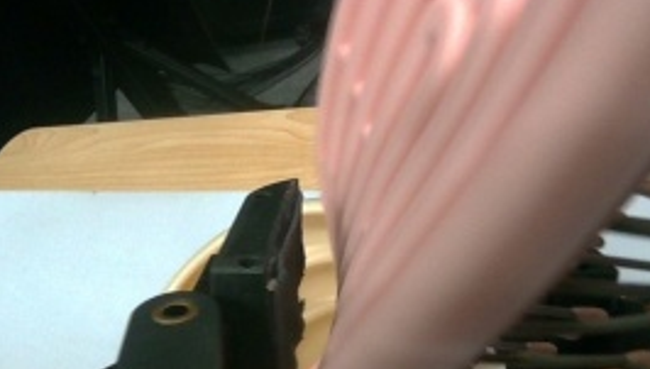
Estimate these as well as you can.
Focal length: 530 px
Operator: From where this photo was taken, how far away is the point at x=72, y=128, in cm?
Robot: 50.3 centimeters, roughly.
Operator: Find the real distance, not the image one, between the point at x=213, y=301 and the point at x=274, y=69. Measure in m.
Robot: Straight line: 1.473 meters.
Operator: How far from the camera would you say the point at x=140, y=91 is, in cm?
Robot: That's 143.8 centimeters.
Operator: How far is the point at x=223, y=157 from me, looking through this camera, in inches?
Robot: About 15.4 inches.
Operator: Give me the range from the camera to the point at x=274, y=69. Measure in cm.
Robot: The depth is 150.1 centimeters.
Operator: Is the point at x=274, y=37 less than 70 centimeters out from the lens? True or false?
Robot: False.
